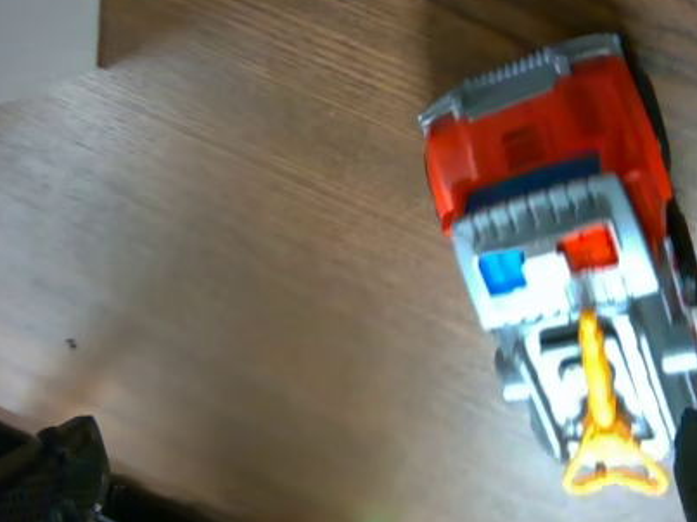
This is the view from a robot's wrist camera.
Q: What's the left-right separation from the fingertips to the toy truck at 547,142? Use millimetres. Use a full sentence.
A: Measured sideways from the fingers, the position of the toy truck at 547,142 is 40 mm to the right.
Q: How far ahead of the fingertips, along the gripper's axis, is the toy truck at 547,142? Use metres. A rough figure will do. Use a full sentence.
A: For the fingertips to be even with the toy truck at 547,142, the arm must advance 0.06 m.
